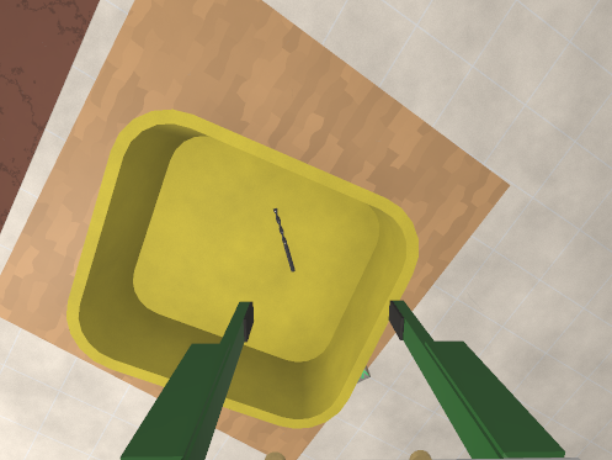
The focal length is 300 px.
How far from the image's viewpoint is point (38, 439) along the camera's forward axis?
281mm

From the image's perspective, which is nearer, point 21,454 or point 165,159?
point 165,159

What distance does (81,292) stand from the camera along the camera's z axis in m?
0.184

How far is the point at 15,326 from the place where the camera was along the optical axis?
25.8cm

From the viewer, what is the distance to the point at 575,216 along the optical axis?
25.1 centimetres

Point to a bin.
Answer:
(227,248)

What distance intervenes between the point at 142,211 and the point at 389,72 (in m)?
0.210

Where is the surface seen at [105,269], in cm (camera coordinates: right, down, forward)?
(-13.4, 2.6, 20.0)

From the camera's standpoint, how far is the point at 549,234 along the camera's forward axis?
0.833 ft

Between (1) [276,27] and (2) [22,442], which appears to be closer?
(1) [276,27]

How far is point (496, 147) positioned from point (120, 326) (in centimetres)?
31.7

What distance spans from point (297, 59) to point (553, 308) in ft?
0.990

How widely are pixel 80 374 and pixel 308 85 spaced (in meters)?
0.316

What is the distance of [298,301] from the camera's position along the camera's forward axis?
10.10 inches

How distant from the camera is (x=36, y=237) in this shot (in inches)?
9.58

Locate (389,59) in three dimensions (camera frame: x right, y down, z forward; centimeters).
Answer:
(6.2, -12.6, 22.4)

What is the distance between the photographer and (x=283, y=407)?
21.4 cm

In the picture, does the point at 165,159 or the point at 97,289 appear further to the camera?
the point at 165,159
